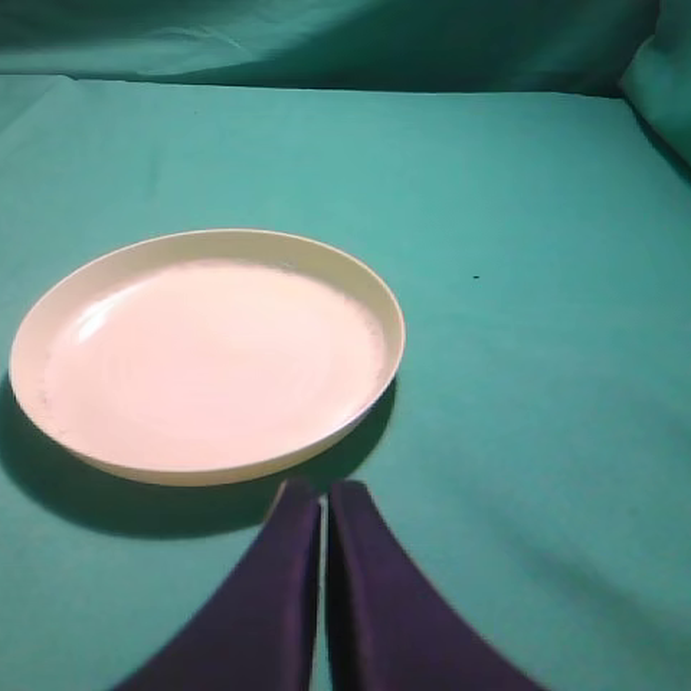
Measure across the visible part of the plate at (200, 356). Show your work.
Real size ≈ 17.5 cm
Edges: (10, 357), (400, 357)
Apparent size = 400 - 10 = 390 px
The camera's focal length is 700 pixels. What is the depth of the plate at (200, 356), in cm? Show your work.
Depth = focal length × real size / apparent size = 700 × 17.5 / 390 = 31.4 cm
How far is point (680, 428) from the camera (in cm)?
31.0
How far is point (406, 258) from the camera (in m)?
0.425
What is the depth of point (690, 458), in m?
0.295
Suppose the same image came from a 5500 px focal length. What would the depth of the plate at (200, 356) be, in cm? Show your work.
Depth = focal length × real size / apparent size = 5500 × 17.5 / 390 = 246.8 cm
